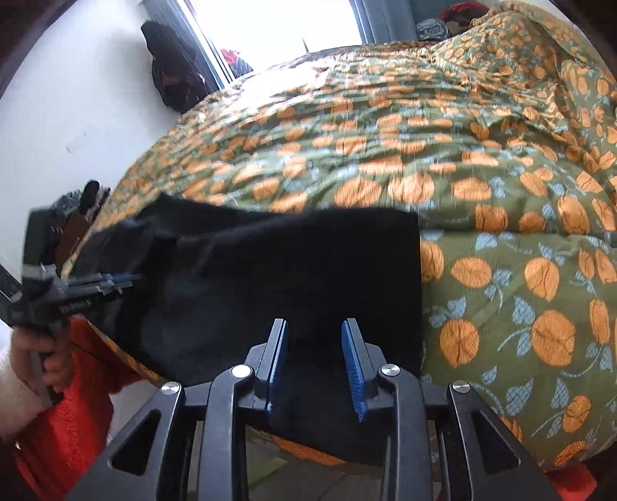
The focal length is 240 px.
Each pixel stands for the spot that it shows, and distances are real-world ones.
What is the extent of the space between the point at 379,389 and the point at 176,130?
1.288 meters

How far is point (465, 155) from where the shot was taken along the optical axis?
214mm

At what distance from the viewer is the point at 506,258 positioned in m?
0.135

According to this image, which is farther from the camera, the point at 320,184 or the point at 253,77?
the point at 253,77

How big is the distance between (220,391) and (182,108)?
119.07 inches

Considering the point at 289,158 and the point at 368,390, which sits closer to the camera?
the point at 368,390

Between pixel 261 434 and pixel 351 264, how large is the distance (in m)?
0.138

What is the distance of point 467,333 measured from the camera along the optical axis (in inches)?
4.71

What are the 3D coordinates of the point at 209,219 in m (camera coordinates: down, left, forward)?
(-0.054, 0.120, 0.258)

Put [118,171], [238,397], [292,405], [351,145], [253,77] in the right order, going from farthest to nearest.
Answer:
[118,171] > [253,77] > [351,145] > [292,405] > [238,397]

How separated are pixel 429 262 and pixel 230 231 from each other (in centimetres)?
17.1

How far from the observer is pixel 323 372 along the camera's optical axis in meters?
0.135

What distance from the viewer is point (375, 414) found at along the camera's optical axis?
0.064 metres

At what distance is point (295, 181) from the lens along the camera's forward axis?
0.265m

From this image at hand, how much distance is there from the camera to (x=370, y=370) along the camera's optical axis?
0.258ft

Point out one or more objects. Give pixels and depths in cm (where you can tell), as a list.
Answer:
- pants (278,278): 17.3 cm
- dark coat (173,77)

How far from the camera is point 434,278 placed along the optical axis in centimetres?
15.1

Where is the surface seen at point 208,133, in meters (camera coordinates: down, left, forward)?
(-0.379, 0.295, 0.558)
